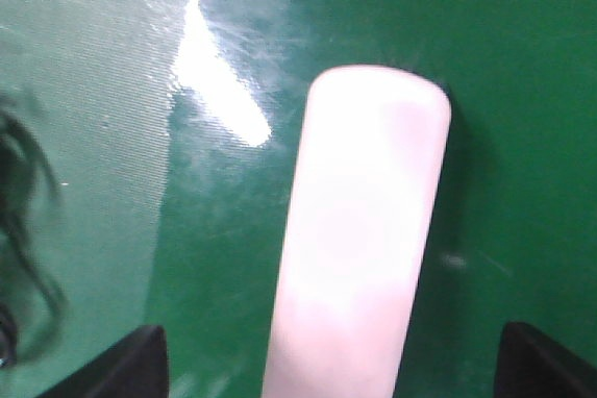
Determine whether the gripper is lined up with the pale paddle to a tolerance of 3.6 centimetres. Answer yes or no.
Yes.
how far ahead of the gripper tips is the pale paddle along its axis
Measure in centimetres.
2.7 centimetres.
